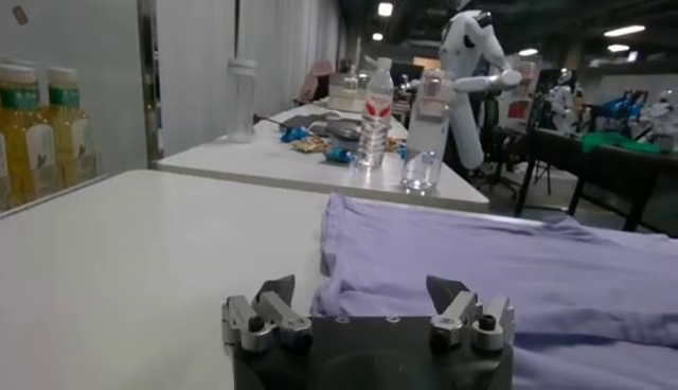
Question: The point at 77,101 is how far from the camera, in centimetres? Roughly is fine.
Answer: 60 cm

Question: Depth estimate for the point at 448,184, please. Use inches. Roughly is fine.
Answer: 27 in

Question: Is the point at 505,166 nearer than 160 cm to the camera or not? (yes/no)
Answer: no

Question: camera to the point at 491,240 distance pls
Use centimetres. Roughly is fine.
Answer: 44 cm

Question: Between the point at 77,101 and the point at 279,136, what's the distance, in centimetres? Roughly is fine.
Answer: 50 cm

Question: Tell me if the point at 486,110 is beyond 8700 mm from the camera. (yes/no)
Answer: no

